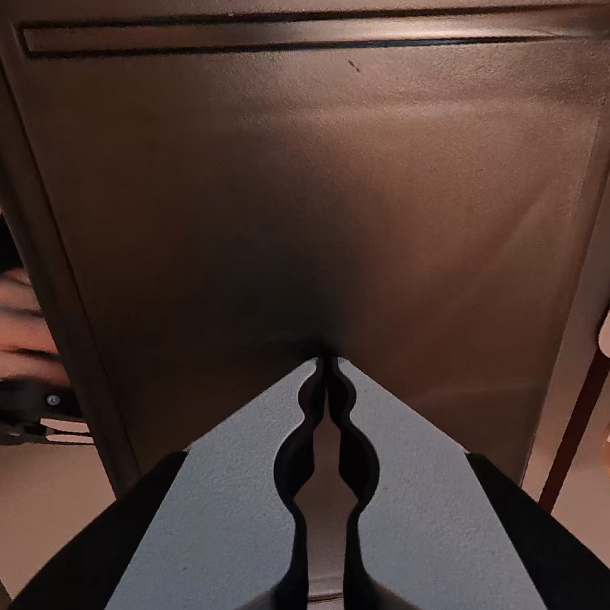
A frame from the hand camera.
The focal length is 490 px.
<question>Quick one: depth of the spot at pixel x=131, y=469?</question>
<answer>Its depth is about 16.2 centimeters.</answer>
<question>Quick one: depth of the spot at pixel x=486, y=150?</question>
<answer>Its depth is about 13.3 centimeters.</answer>
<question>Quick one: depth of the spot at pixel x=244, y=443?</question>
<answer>Its depth is about 9.3 centimeters.</answer>
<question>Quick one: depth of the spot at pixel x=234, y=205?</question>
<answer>Its depth is about 13.2 centimeters.</answer>
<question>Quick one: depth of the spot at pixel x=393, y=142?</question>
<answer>Its depth is about 13.0 centimeters.</answer>
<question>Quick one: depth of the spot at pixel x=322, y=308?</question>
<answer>Its depth is about 14.5 centimeters.</answer>
